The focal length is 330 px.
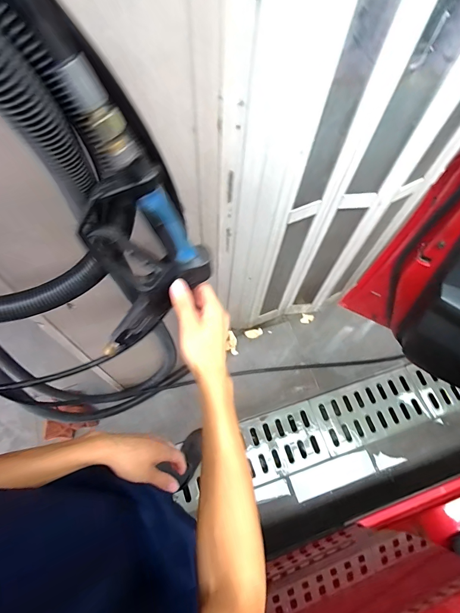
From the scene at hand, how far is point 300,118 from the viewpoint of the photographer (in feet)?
2.144

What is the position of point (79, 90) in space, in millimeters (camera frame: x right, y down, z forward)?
(-117, -167, 259)

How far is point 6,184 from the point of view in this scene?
0.472 meters

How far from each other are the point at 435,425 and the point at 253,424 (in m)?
0.951

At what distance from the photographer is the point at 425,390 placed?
5.204ft

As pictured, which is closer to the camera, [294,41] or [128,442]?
[128,442]

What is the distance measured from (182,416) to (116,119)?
1.358m

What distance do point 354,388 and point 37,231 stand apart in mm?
1444

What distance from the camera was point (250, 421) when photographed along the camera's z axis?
4.897 ft

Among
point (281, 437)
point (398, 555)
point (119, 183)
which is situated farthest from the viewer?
point (281, 437)

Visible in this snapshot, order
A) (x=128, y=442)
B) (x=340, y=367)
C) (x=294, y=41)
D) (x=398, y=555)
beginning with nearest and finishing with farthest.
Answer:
(x=128, y=442), (x=294, y=41), (x=398, y=555), (x=340, y=367)

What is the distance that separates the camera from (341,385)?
155.5 cm

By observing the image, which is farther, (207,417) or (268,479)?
(268,479)

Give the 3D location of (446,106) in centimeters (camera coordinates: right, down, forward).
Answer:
(48.0, -44.5, 74.2)

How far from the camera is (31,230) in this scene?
1.772 ft

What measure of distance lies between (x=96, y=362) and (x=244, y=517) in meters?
0.545

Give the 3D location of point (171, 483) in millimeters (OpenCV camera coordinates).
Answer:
(-92, 278, 522)

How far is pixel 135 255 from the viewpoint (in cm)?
41.5

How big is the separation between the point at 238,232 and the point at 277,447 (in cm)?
97.3

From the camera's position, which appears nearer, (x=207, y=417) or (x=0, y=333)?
(x=207, y=417)

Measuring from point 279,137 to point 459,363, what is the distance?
2.948 ft

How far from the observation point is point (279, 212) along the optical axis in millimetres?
906

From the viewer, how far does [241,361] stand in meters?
1.659
